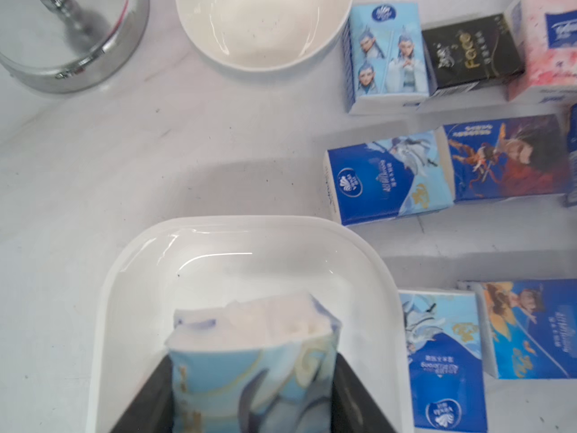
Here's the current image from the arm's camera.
In camera coordinates, point x=572, y=414 has a depth of 22.4 cm.
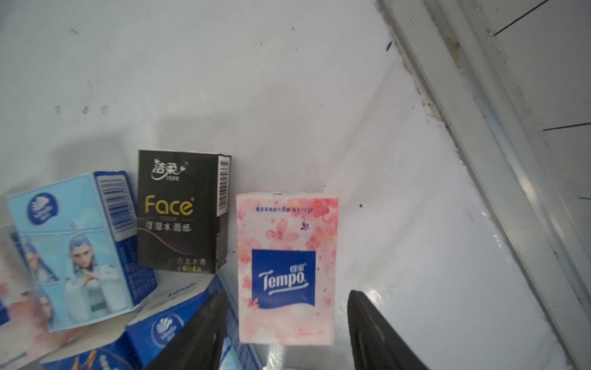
In camera coordinates, point x=387, y=283 has a depth of 13.0 cm.
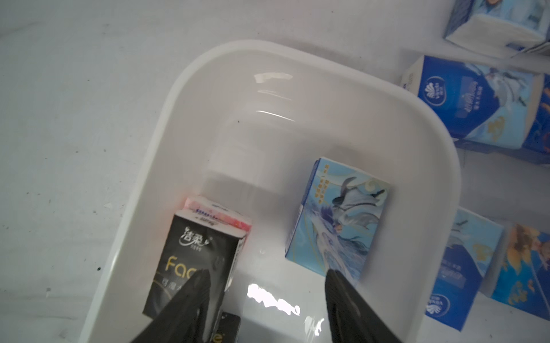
In camera coordinates, point x=84, y=58 has a depth of 18.5 cm.
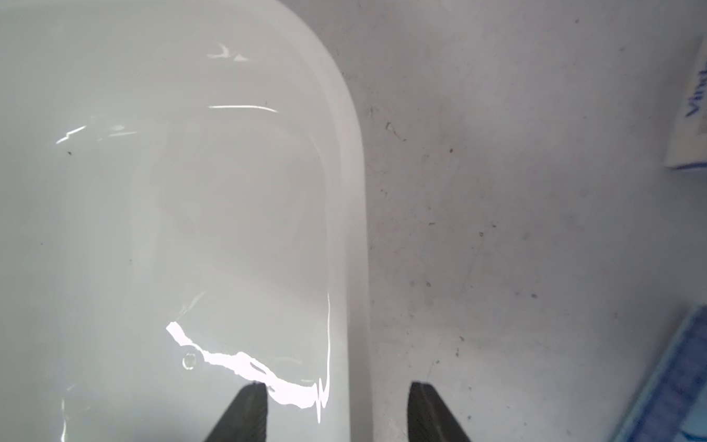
In camera coordinates, point x=258, y=432 has a depth of 8.7 cm.
